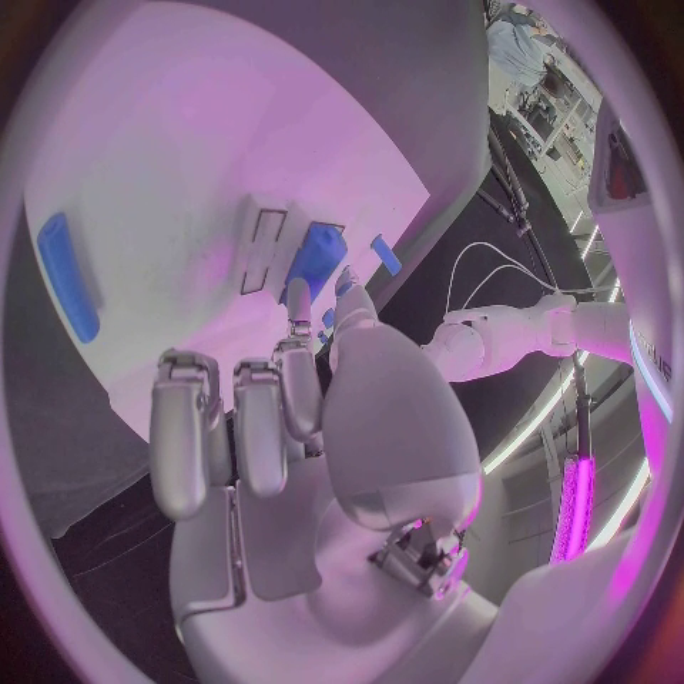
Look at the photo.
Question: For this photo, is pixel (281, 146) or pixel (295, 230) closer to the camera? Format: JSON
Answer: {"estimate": "pixel (281, 146)"}

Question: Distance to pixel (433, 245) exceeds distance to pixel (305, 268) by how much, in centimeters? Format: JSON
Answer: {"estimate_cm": 46.7}

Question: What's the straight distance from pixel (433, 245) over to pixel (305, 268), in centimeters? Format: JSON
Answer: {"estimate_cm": 64.1}

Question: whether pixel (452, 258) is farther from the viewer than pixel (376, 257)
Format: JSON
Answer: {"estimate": true}

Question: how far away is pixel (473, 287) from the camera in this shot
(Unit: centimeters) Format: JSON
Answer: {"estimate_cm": 57.7}

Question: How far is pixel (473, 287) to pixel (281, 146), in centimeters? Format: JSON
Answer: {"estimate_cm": 73.1}

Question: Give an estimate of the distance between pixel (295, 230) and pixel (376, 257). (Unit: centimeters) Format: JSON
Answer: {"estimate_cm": 20.1}

